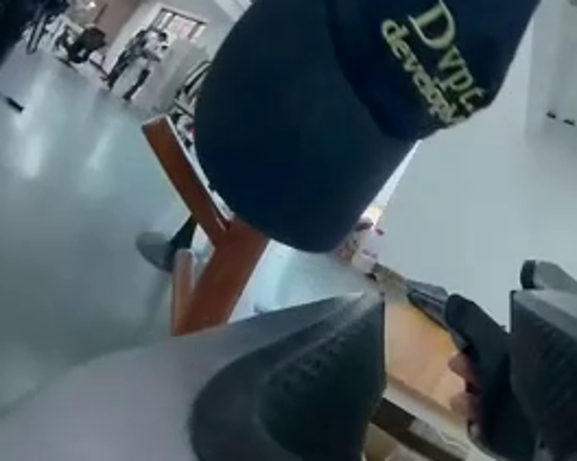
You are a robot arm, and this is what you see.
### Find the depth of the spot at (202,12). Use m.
6.814 m or so.

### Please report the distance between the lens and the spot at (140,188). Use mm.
Around 5305 mm.

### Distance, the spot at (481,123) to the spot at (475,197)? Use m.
I'd say 1.021 m.

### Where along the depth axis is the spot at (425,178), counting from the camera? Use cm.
Somewhere near 396.8 cm.

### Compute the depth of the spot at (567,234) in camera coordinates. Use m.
About 2.894 m from the camera.

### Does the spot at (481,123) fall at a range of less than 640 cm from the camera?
Yes.

